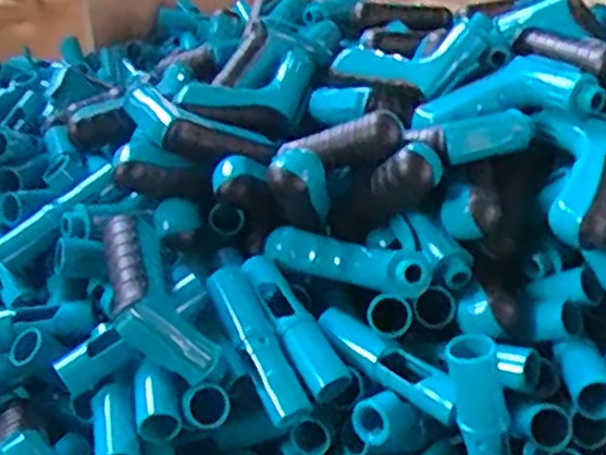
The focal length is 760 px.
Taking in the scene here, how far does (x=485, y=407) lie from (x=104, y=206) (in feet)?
1.157

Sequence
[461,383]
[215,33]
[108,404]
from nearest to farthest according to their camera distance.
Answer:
[461,383] → [108,404] → [215,33]

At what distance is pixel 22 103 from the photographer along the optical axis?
863 mm

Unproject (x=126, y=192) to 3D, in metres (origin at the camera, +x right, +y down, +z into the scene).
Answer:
(-0.152, -0.031, 0.654)

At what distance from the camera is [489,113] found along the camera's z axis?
0.607 meters

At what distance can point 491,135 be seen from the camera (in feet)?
1.933

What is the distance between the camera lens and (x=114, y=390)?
54.2 centimetres

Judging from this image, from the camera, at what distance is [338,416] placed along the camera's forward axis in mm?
547

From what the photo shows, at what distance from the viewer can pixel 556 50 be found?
0.642 metres

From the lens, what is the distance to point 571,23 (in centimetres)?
69.3

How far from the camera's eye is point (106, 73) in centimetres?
113.8

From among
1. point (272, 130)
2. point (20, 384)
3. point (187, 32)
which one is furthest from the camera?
point (187, 32)

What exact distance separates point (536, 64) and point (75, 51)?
0.755 m

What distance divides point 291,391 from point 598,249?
0.239 meters

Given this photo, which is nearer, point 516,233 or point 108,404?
point 108,404

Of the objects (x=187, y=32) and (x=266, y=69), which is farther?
(x=187, y=32)

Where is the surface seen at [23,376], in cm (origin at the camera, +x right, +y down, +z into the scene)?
(-21.8, 11.6, 58.8)

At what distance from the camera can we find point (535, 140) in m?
0.613

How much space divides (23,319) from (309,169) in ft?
0.832

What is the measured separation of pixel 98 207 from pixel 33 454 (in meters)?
0.216

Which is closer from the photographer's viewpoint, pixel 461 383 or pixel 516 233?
pixel 461 383

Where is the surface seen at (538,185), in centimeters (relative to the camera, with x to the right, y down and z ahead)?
(18.8, -3.3, 61.4)
